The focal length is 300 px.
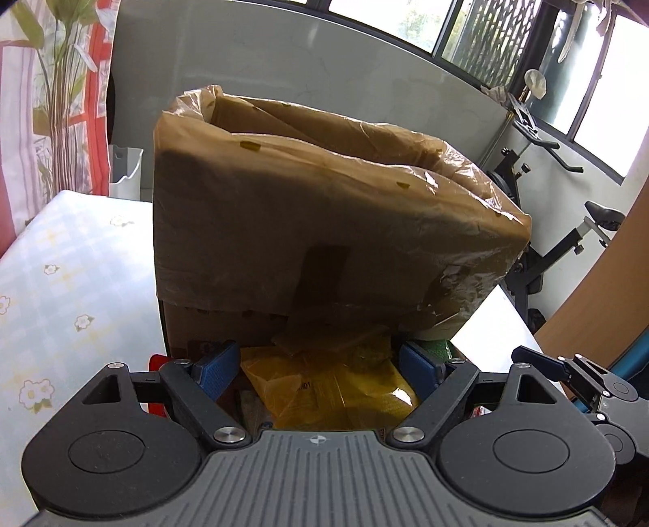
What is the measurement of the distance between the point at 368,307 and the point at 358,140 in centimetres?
21.4

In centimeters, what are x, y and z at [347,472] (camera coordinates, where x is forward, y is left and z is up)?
(4.9, -0.6, -3.8)

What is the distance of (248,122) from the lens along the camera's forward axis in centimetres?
29.3

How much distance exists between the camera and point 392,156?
35.7cm

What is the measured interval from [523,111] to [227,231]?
180.3 centimetres

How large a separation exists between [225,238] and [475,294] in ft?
0.724

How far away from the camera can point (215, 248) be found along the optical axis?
179 mm

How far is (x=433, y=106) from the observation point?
56.25 inches

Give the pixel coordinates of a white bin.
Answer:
(126, 170)

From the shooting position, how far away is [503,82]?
4.982 feet

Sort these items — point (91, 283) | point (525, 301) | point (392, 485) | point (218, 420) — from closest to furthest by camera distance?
point (392, 485), point (218, 420), point (91, 283), point (525, 301)

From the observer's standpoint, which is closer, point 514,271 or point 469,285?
point 469,285

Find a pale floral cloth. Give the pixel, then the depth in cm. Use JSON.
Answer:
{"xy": [61, 284], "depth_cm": 27.6}

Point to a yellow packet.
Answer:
[333,393]

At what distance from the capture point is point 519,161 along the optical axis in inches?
52.87

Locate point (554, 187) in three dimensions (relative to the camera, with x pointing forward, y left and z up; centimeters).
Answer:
(129.0, -134.3, 49.3)

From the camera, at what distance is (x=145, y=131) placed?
1143 mm

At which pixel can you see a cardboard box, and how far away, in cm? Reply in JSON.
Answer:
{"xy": [292, 227], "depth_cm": 17.6}

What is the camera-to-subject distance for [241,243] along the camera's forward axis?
0.588ft

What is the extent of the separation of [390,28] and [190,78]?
1.058m

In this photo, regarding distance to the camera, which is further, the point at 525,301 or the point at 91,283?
the point at 525,301
